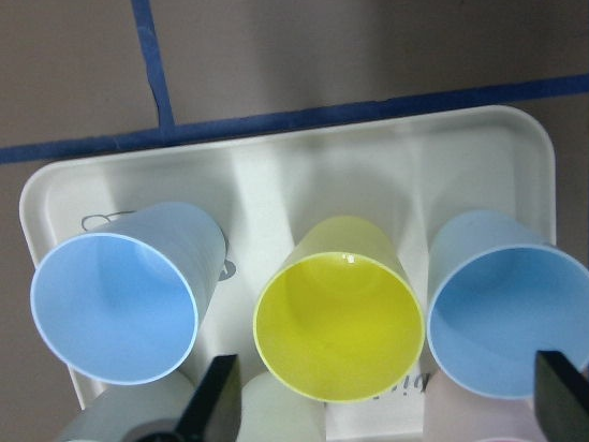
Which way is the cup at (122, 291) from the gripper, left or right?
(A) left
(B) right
A
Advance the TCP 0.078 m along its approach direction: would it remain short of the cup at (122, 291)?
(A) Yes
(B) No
A
